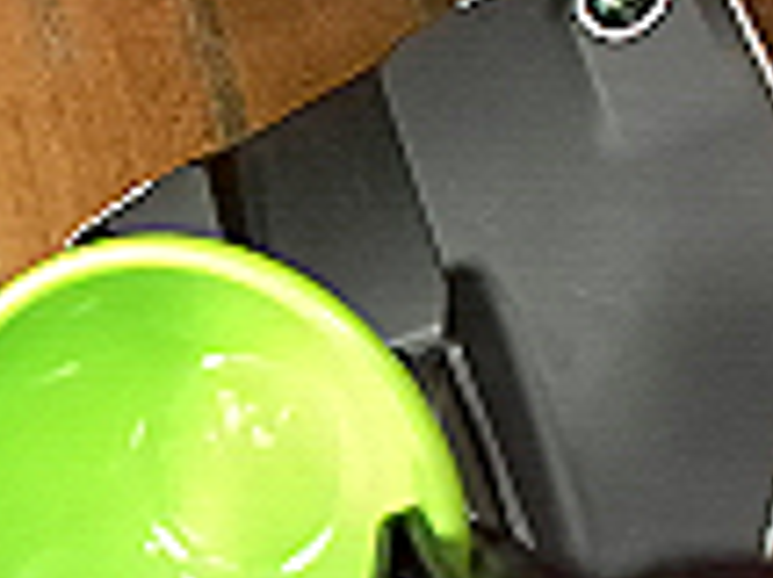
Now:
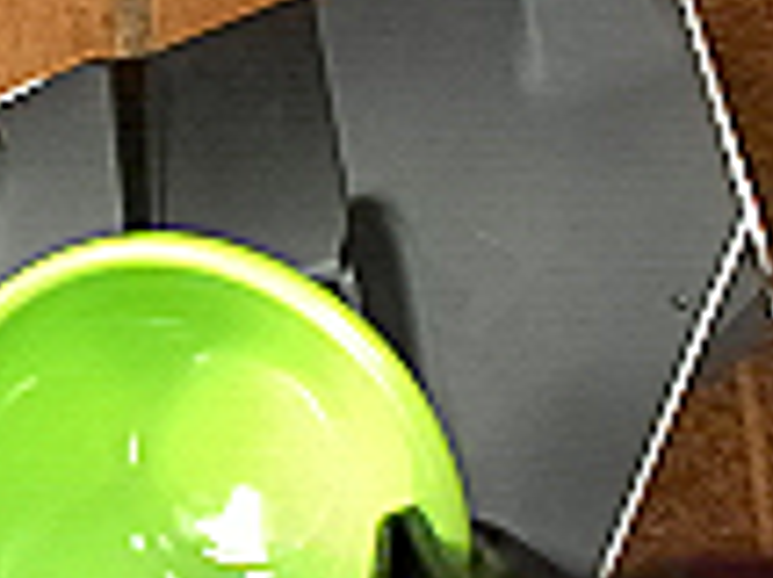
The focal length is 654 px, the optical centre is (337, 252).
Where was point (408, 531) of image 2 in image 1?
on the gripper
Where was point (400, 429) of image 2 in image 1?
on the gripper
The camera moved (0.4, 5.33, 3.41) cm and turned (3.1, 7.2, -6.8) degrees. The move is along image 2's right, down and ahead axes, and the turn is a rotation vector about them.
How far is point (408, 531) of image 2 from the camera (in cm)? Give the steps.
Same point in image 1: it moves with the camera, so can't triangulate
Depth ≈ 11.0 cm
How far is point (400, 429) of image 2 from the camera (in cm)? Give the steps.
Same point in image 1: it moves with the camera, so can't triangulate
Depth ≈ 12.3 cm
